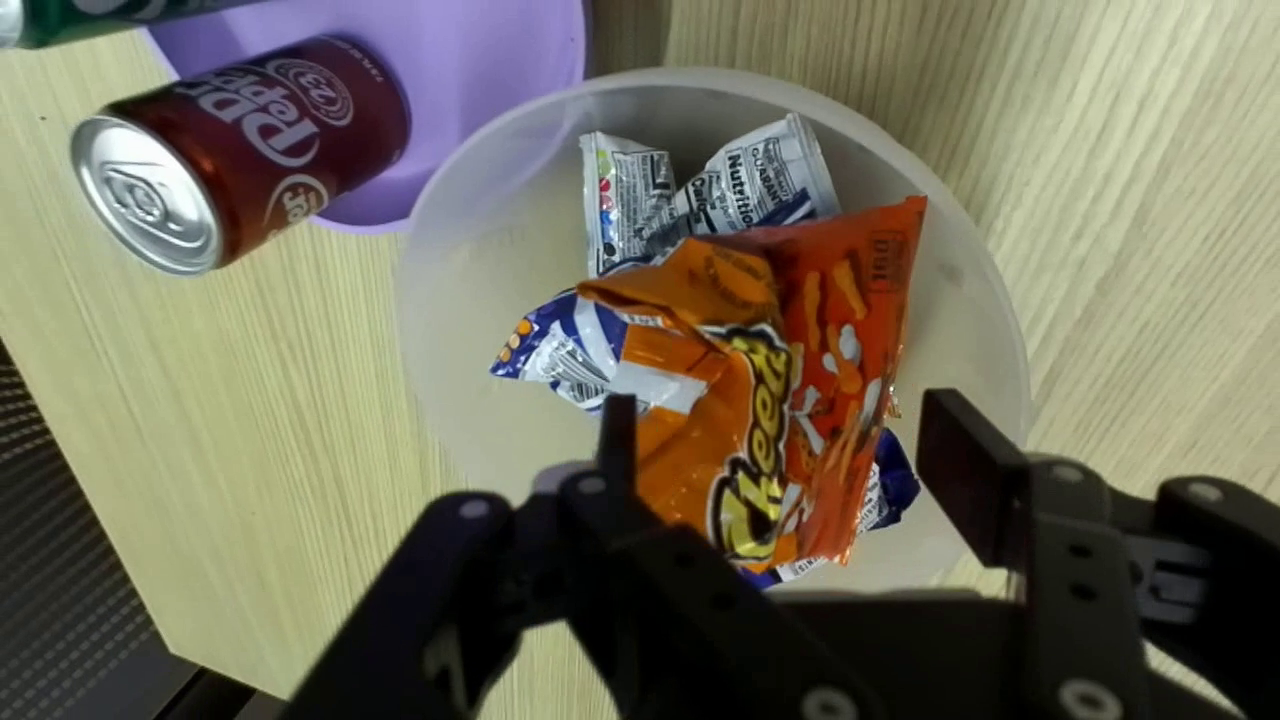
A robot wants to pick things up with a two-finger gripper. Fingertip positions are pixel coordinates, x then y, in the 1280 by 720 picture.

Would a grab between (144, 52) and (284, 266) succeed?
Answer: Yes

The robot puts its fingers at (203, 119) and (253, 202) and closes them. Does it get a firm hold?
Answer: No

